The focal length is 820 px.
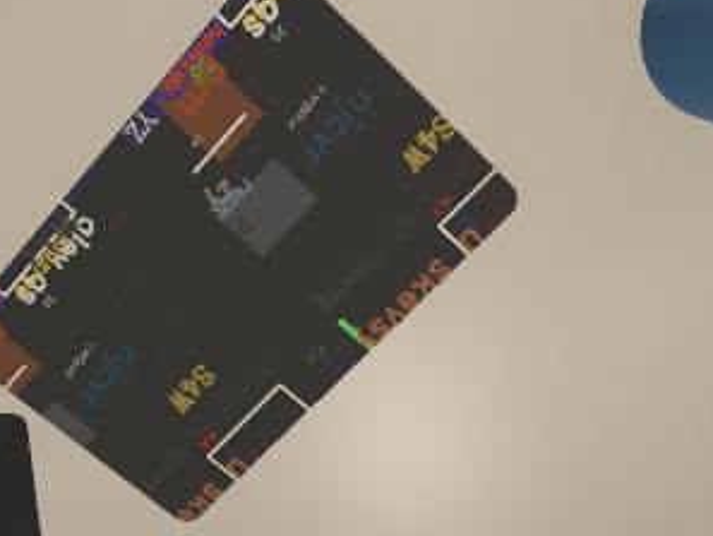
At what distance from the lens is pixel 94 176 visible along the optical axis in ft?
0.435

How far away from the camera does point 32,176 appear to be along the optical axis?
0.134 metres

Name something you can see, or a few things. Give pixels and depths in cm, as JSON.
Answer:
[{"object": "card", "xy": [236, 246], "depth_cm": 13.5}]

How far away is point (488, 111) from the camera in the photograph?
12.8 cm

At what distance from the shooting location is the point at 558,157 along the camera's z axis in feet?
0.426

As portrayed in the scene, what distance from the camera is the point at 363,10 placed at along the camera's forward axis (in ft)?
0.408

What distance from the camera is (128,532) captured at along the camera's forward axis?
0.153 meters

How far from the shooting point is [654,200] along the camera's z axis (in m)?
0.131

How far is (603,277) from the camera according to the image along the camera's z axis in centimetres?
13.5

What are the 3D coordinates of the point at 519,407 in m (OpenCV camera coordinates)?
(0.029, 0.025, 0.143)
